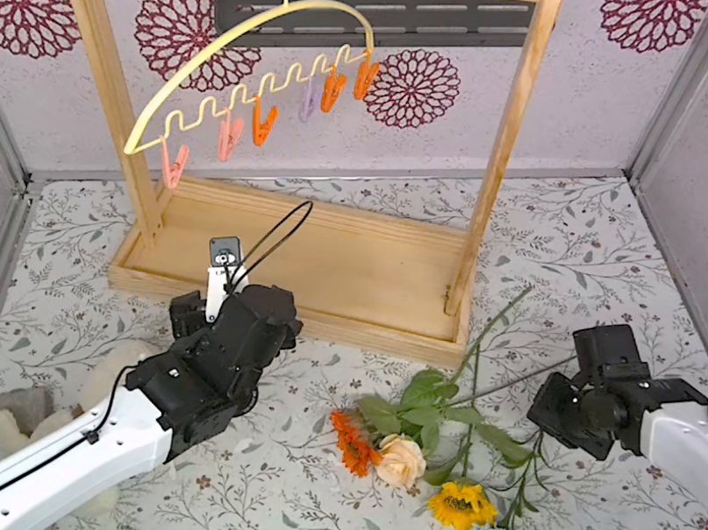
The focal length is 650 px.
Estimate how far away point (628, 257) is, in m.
1.120
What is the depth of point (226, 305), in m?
0.590
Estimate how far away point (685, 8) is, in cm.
102.8
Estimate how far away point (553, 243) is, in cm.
114.5
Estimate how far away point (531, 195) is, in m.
1.215
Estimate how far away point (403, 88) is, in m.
1.149
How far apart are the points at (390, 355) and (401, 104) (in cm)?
46.3
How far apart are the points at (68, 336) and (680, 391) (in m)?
0.825
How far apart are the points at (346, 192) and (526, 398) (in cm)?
48.2
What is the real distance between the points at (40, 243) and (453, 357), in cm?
72.2
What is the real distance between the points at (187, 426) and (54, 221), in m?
0.729
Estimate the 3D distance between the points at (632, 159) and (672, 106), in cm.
13.9
